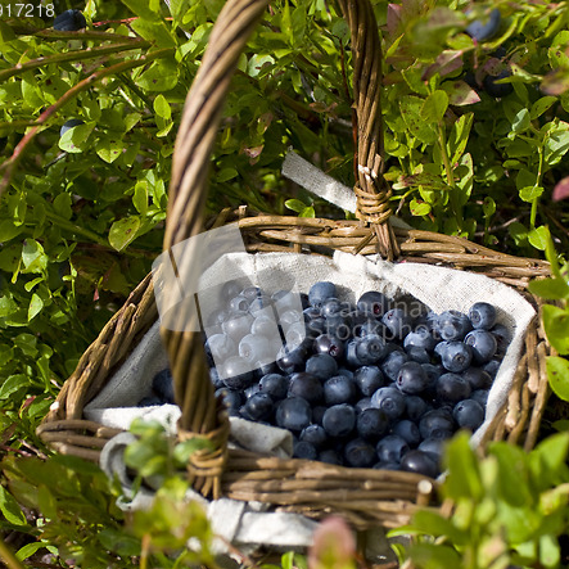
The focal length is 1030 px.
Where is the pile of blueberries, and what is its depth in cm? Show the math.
Location: (357, 374)
Edge pixels: (159, 389), (488, 387)
Size in pixels = √((488 - 159)² + (389 - 387)²) = 329 px
Real size ≈ 10.0 cm
Depth = focal length × real size / size in pixels = 1030 × 10.0 / 329 = 31.3 cm
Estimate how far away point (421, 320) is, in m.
0.332
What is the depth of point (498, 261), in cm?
32.0
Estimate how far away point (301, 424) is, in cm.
29.4
